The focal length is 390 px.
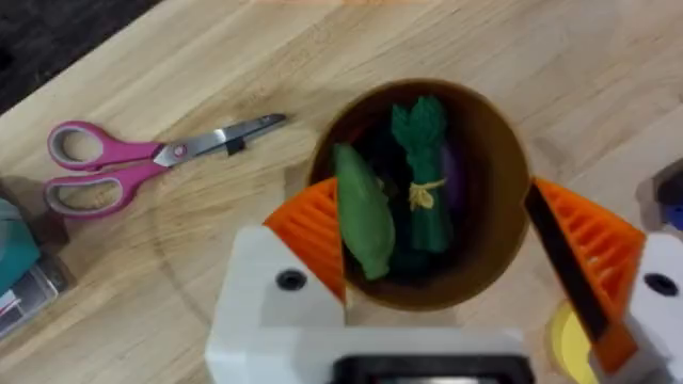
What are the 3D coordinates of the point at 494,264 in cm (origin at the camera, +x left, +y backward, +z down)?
(-9.9, -24.6, 4.3)

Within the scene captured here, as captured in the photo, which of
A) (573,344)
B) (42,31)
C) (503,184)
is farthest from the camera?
(42,31)

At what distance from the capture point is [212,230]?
33.5 cm

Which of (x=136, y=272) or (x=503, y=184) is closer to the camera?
(x=503, y=184)

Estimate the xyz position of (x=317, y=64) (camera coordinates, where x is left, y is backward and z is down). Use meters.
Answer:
(0.019, -0.346, -0.117)

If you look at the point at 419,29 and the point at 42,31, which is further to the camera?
the point at 42,31

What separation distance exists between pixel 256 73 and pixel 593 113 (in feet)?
0.986

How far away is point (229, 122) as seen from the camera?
1.123ft

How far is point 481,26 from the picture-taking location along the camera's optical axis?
1.141ft

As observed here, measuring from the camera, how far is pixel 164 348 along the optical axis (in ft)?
1.077

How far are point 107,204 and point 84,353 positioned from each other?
0.127 metres

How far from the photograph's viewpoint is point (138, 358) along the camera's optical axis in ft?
1.075

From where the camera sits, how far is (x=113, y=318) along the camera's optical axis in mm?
330

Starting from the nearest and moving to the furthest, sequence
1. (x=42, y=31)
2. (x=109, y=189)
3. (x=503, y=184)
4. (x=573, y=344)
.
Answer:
(x=503, y=184), (x=573, y=344), (x=109, y=189), (x=42, y=31)

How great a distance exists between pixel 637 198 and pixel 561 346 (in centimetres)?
14.5

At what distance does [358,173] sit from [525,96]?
196 mm

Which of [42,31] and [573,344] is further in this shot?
[42,31]

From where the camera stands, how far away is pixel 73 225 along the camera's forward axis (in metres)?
0.335

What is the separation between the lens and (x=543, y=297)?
332 millimetres

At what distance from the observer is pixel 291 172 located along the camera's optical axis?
33.9cm

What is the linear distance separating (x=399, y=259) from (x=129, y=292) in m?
0.230

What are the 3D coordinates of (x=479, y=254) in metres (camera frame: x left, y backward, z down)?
(-0.098, -0.269, 0.041)

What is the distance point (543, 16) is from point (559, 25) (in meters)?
0.016
